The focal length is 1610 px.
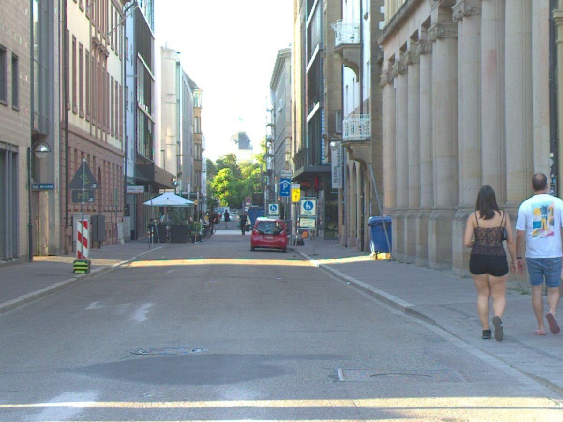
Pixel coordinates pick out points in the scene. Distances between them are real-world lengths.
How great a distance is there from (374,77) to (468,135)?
87.7 feet

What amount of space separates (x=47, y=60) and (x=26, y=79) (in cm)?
656

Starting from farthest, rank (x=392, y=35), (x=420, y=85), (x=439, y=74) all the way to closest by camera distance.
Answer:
(x=392, y=35) > (x=420, y=85) > (x=439, y=74)

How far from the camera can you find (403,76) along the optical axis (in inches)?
2049

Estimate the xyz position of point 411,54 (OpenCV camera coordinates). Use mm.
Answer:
(3970, -4734, 48972)

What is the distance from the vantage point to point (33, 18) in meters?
47.5

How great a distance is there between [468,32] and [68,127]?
21258mm

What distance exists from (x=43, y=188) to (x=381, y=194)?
17.1 metres

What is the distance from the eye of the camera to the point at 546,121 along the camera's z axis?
93.6 ft

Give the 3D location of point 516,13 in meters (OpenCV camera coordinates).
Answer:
(4.58, -3.84, 31.38)

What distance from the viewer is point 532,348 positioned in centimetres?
1683

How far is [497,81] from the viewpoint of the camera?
34235 mm

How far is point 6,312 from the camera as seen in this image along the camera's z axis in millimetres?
25353

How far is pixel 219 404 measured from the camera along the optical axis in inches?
472

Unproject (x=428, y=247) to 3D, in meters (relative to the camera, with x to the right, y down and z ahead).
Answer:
(4.14, 1.03, 45.30)

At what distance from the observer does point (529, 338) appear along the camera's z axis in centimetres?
1795

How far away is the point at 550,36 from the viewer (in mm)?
25841

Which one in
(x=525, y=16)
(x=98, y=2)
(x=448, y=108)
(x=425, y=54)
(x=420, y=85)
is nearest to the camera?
(x=525, y=16)

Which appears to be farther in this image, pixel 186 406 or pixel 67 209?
pixel 67 209

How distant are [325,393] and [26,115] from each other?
34.2m

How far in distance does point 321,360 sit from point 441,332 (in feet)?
13.7

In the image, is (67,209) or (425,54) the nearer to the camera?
(425,54)
